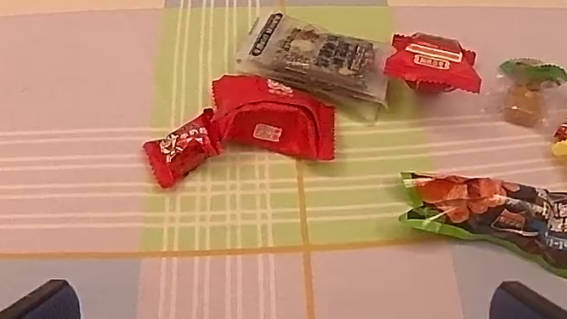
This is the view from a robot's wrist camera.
Question: If someone blew on the green-edged dark packet at pixel (559, 230) from the side facing away from the middle of the photo, which way would it drift in the image, right or left?
Answer: left

Question: If you guide a person facing the camera toward the green-edged dark packet at pixel (559, 230) by clock directions, with 12 straight ahead, is it closer to 3 o'clock or 9 o'clock?
Answer: 9 o'clock

Question: If this photo were flipped upside down, would the red packet at pixel (267, 114) appear above the green-edged dark packet at pixel (559, 230)?
Answer: no

Question: If someone viewed this photo upside down, would the green-edged dark packet at pixel (559, 230) look lower than the red packet at pixel (267, 114) to them?
Answer: no

